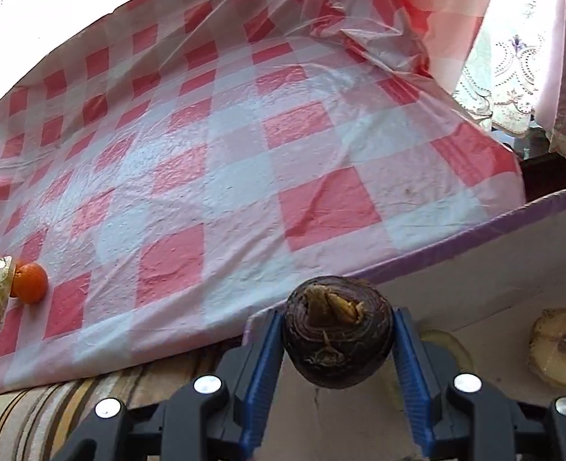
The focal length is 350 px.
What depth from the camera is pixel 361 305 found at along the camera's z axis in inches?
4.20

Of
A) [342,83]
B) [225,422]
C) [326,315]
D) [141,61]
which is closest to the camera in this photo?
[225,422]

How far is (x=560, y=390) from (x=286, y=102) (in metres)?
0.349

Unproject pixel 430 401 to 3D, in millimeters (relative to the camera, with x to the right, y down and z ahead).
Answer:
(33, 40, 67)

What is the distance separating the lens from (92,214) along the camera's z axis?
0.319 m

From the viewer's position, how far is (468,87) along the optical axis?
2.844ft

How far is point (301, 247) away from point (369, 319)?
98 millimetres

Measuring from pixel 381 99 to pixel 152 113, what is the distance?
1.043 ft

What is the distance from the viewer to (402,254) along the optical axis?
0.169 metres

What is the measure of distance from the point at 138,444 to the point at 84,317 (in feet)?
0.653

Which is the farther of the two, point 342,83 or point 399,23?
point 342,83

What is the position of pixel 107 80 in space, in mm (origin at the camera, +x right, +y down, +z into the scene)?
(-346, -281, 555)

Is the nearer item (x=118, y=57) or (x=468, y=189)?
(x=468, y=189)

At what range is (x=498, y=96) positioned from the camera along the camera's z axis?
0.864 m

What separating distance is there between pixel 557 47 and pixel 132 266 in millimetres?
1094

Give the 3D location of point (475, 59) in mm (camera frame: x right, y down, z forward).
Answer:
(537, -508, 799)

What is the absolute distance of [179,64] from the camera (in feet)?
1.786

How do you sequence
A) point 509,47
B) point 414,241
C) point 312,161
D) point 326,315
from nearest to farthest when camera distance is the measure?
1. point 326,315
2. point 414,241
3. point 312,161
4. point 509,47

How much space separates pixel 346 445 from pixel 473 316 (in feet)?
0.452

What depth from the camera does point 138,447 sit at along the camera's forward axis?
0.067 m

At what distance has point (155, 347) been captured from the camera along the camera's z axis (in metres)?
0.190

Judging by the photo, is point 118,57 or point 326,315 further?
point 118,57

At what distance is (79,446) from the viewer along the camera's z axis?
0.184 feet
